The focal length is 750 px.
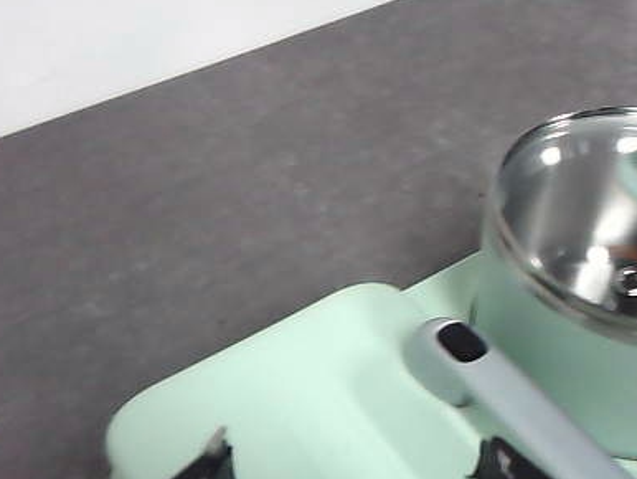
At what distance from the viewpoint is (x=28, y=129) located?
2.171 feet

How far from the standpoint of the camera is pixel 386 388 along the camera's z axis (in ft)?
1.128

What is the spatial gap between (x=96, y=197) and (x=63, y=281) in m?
0.090

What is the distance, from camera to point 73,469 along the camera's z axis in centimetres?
42.2

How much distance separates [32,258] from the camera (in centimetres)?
54.7

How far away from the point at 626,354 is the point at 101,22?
51.3 cm

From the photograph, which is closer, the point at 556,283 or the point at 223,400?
the point at 556,283

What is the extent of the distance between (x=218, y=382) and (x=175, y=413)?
0.024 m

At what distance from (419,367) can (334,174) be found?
0.959 ft

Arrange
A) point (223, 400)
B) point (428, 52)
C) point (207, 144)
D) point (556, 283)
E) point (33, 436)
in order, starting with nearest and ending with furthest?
point (556, 283) → point (223, 400) → point (33, 436) → point (207, 144) → point (428, 52)

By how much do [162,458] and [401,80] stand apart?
0.472 meters

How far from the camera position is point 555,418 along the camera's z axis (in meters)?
0.288

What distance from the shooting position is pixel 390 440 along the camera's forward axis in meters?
0.324

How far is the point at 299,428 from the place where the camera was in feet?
1.089

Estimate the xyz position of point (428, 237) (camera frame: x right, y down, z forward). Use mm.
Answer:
(81, -2, 551)

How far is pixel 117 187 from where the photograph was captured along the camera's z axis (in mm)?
602

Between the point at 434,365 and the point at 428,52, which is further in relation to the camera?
the point at 428,52

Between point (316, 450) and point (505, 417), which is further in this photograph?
point (316, 450)

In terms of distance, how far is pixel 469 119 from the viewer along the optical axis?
656mm

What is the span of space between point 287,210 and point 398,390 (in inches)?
10.16

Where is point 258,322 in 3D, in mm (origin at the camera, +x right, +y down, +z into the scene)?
(-40, 55, 496)

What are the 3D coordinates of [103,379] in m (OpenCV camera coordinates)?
(-0.133, 0.086, 0.467)

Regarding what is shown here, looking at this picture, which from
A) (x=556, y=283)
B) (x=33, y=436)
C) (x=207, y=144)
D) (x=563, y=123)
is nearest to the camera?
(x=556, y=283)
